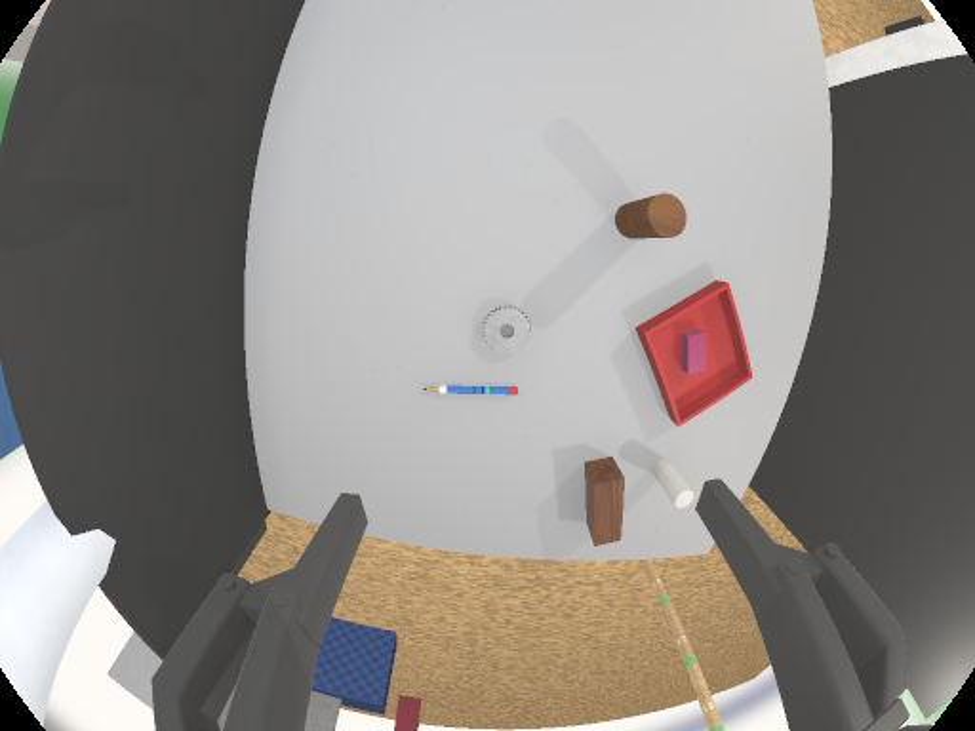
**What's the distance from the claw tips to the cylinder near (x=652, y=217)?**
About 25.3 cm

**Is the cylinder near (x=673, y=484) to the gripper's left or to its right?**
Right

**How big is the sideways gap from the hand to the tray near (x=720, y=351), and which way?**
Right 25.7 cm

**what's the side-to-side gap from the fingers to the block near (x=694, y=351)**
Right 20.5 cm

